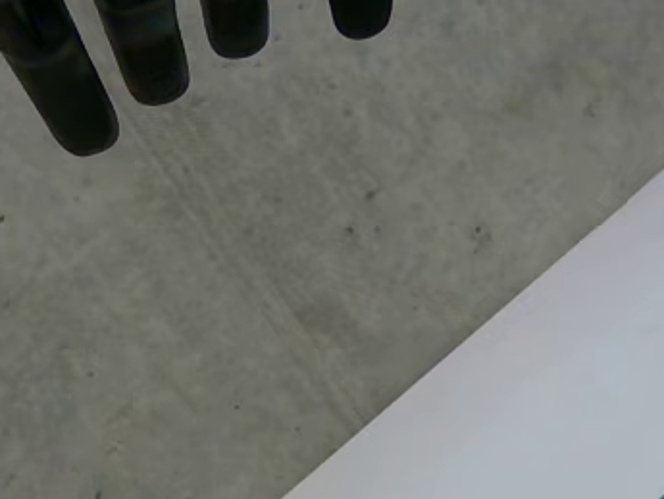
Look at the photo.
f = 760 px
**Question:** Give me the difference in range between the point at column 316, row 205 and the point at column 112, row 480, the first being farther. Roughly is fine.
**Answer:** 4 inches

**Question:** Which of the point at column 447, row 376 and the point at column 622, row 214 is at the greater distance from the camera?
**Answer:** the point at column 622, row 214

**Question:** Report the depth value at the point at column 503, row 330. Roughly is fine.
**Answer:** 27 inches

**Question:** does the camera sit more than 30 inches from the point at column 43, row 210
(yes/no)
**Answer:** no

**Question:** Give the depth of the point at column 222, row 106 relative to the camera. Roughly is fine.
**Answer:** 27 inches

